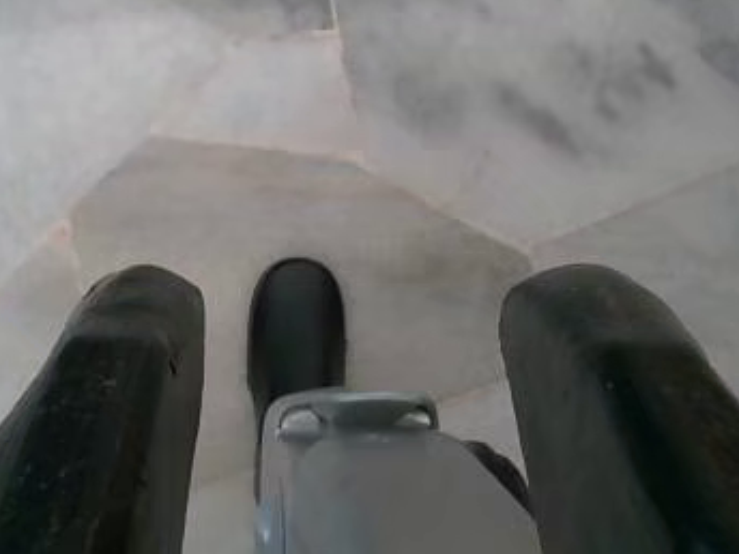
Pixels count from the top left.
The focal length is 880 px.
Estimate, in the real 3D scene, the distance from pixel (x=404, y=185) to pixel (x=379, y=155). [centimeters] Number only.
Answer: 2.9
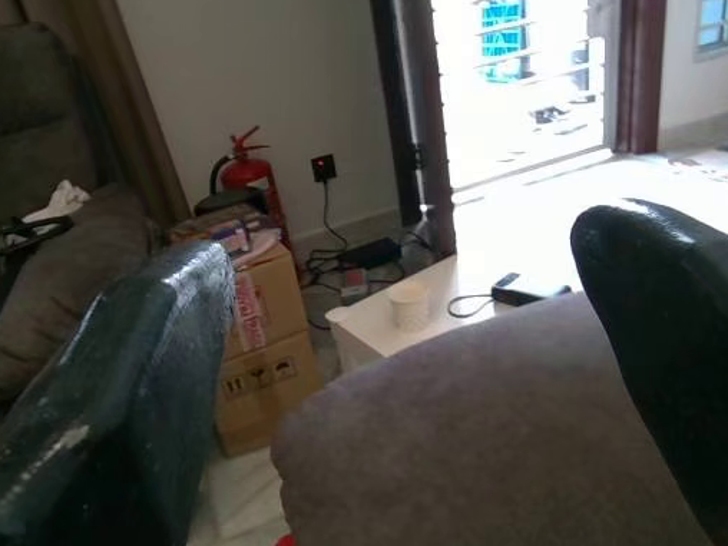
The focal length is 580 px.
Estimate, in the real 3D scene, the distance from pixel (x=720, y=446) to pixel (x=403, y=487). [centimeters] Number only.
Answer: 35.0
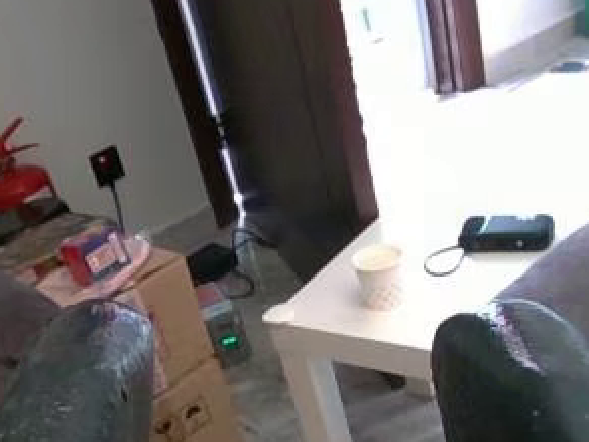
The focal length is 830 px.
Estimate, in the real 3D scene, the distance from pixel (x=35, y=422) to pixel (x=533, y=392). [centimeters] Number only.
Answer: 4.4
